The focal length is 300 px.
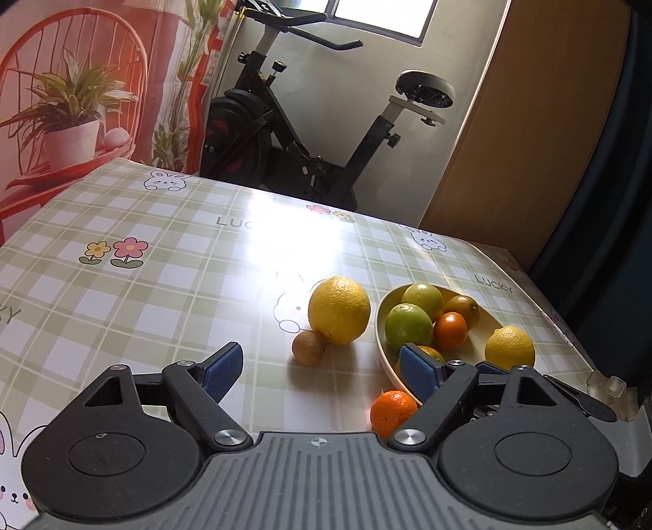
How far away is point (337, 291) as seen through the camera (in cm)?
24.2

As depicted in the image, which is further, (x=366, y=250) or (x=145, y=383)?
(x=366, y=250)

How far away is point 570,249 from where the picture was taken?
0.518 metres

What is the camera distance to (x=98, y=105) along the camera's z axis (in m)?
0.417

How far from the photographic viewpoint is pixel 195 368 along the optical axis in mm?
99

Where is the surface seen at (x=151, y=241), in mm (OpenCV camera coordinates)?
(-184, -37, 298)

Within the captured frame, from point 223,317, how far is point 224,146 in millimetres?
1081

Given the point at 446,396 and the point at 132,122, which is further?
the point at 132,122

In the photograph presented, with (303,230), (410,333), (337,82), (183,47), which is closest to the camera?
(410,333)

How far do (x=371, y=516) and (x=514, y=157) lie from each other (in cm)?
71.4

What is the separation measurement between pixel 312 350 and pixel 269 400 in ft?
0.169

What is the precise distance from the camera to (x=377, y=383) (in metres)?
0.244

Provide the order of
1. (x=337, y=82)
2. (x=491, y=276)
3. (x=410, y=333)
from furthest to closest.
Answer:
1. (x=337, y=82)
2. (x=491, y=276)
3. (x=410, y=333)

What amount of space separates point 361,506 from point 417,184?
4.681 feet

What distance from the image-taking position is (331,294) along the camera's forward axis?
0.241 m

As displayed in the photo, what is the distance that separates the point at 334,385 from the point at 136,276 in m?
0.206

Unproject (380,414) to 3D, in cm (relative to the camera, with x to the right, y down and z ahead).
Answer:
(4.3, 9.7, 19.5)

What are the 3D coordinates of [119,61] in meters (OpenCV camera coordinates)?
(-0.413, -0.442, 0.406)

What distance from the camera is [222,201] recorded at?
0.413 m

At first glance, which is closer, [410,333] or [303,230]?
[410,333]

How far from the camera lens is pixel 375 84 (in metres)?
1.073

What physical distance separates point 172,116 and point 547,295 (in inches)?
45.28

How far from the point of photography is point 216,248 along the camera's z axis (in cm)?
32.5
